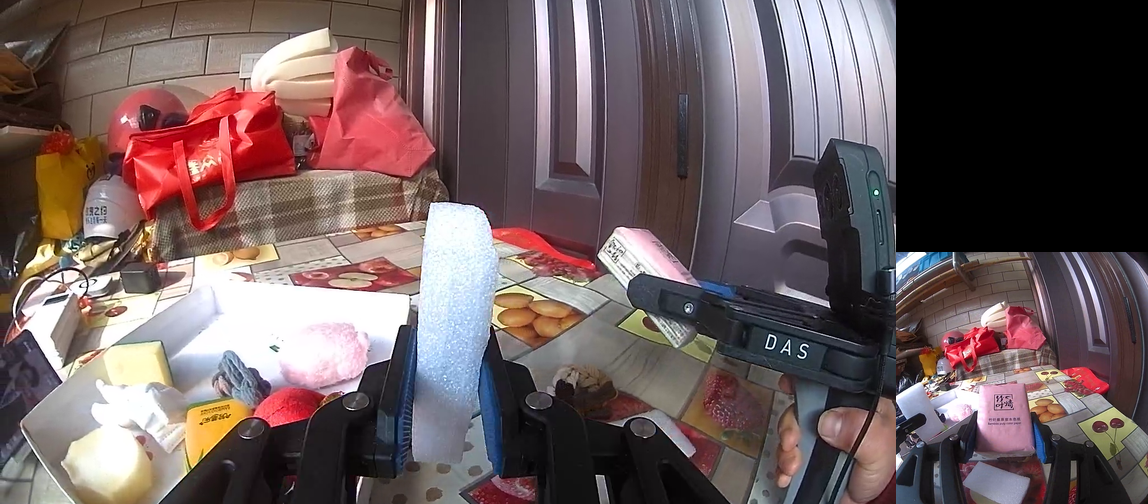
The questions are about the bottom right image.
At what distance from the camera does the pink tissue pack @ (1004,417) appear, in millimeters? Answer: about 100 millimeters
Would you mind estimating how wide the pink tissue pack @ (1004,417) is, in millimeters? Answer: about 47 millimeters
